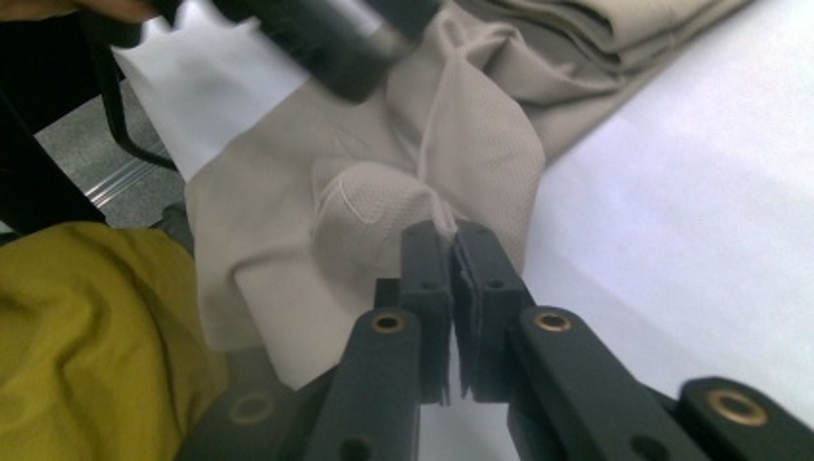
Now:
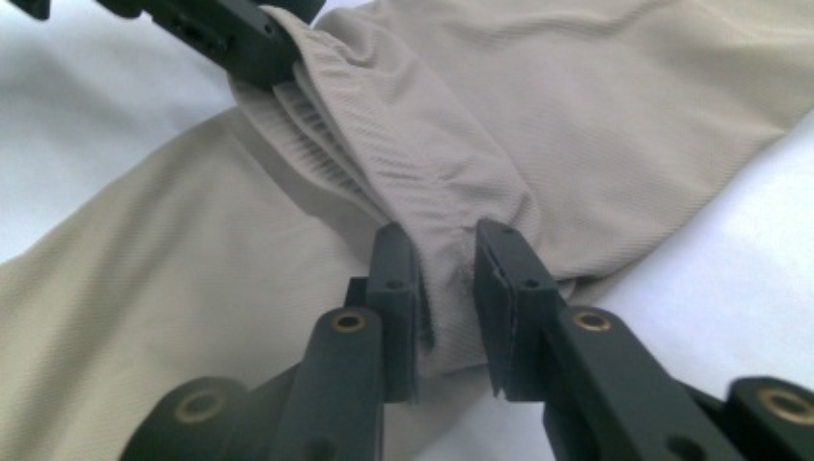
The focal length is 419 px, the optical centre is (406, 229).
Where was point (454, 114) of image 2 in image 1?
out of view
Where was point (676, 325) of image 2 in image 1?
[787, 36]
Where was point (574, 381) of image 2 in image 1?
on the gripper
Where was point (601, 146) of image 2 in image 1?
out of view
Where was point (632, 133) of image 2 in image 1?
out of view
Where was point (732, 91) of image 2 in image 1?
out of view
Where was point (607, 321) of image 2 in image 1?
on the gripper
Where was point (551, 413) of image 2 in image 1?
on the gripper
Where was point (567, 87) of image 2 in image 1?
out of view
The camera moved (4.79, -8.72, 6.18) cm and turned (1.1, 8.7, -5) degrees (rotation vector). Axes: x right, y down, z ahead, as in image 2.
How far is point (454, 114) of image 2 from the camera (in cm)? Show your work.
Same point in image 1: out of view, so can't triangulate
Depth ~ 14.4 cm
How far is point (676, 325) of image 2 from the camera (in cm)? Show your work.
Same point in image 1: (787, 36)
Lens distortion: small
With the camera's turn undone = (787, 36) rotated by (-1.1, -8.7, 5) degrees = (695, 94)
Disparity in y = 94 - 325 = -231 px
Pixels from centre = 94 - 229 = -135 px
Depth = (focal length * move down - pixels from centre * move ahead) / disparity = (419 * (-8.72) - (-135) * 6.18) / (-231) = (-3653.68 - (-834.3)) / (-231) = -2819.38 / (-231) = 12.2 cm
